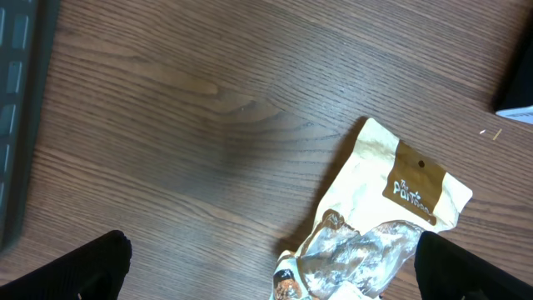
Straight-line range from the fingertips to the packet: 21 centimeters.
